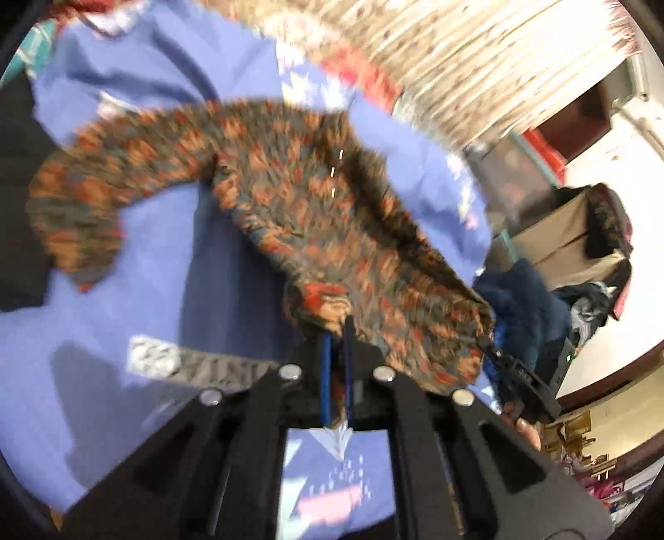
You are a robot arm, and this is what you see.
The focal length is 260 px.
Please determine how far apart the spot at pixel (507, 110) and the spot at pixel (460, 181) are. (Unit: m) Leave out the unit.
0.972
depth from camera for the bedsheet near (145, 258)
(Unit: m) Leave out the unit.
0.219
